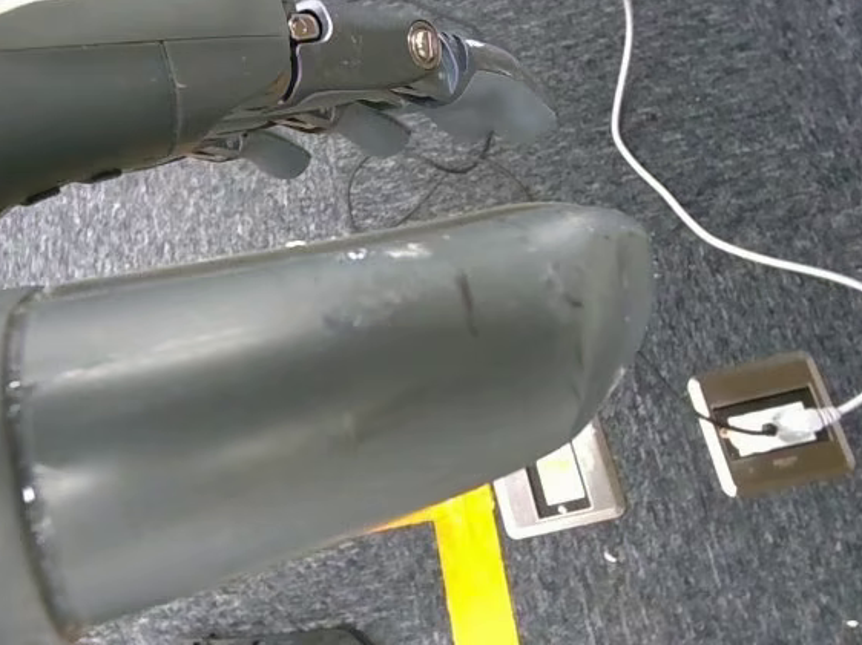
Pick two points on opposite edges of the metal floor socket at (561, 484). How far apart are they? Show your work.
Actual size ≈ 12.0 cm
Edge pixels: (498, 506), (613, 467)
Size in the image = √((613 − 498)² + (506 − 467)²) = 121 px
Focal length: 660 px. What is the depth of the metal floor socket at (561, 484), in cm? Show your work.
Depth = focal length × actual size / size in the image = 660 × 12.0 / 121 = 65.5 cm
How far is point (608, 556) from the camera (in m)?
0.63
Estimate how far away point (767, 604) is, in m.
0.59
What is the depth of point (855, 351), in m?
0.63
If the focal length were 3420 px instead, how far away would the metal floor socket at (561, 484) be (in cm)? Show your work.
Depth = focal length × actual size / size in the image = 3420 × 12.0 / 121 = 339.2 cm
